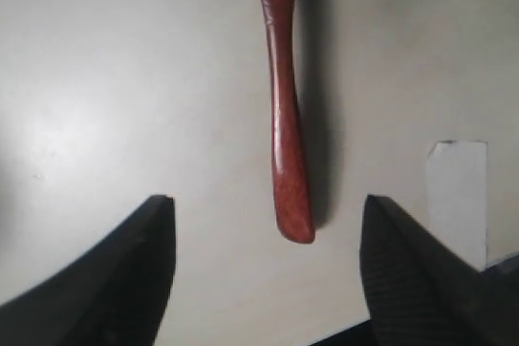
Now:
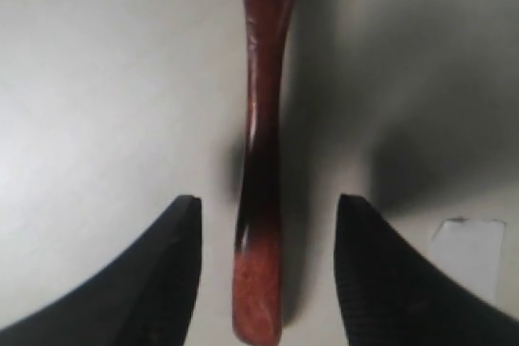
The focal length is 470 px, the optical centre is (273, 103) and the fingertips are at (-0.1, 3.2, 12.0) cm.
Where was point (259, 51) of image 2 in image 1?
[274, 26]
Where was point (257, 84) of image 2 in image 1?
[275, 50]
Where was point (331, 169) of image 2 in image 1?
[340, 100]
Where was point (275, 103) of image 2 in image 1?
[290, 63]
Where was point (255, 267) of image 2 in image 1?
[288, 180]
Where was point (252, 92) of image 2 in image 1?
[272, 56]
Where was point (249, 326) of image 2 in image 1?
[290, 226]
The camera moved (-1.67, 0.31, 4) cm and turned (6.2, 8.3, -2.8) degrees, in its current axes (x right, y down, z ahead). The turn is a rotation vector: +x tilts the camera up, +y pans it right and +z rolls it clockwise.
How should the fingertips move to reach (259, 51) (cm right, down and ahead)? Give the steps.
Same point in image 1: (274, 26)
Lens distortion: small
Without the rotation = (274, 26) rotated by (-6.2, -8.3, 2.8) degrees = (208, 76)
Disparity in x = 208 − 259 = -51 px
Pixels from centre = 208 − 273 = -65 px
Depth = (focal length × move right − pixels from centre × move ahead) ÷ disparity = (470 × (-1.67) − (-65) × 4) ÷ (-51) = (-784.9 − (-260)) ÷ (-51) = -524.9 ÷ (-51) = 10.3 cm
Right of the camera = (x − centre x) × depth ÷ focal length = (259 − 273) × 10.3 ÷ 470 = -0.3 cm
Down from the camera = (y − centre y) × depth ÷ focal length = (51 − 103) × 10.3 ÷ 470 = -1.1 cm
From the fingertips = (right, down, depth) − fingertips = (-0.3, -1.1, 10.3) − (-0.1, 3.2, 12.0) = (-0.2, -4.3, -1.7) cm
Would closing now pinch that exact spot? no
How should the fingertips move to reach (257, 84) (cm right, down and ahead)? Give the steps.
Same point in image 1: (275, 50)
Lens distortion: small
Without the rotation = (275, 50) rotated by (-6.2, -8.3, 2.8) degrees = (208, 99)
Disparity in x = 208 − 257 = -49 px
Pixels from centre = 208 − 273 = -65 px
Depth = (focal length × move right − pixels from centre × move ahead) ÷ disparity = (470 × (-1.67) − (-65) × 4) ÷ (-49) = (-784.9 − (-260)) ÷ (-49) = -524.9 ÷ (-49) = 10.7 cm
Right of the camera = (x − centre x) × depth ÷ focal length = (257 − 273) × 10.7 ÷ 470 = -0.4 cm
Down from the camera = (y − centre y) × depth ÷ focal length = (84 − 103) × 10.7 ÷ 470 = -0.4 cm
From the fingertips = (right, down, depth) − fingertips = (-0.4, -0.4, 10.7) − (-0.1, 3.2, 12.0) = (-0.3, -3.6, -1.3) cm
Would closing now pinch that exact spot? no
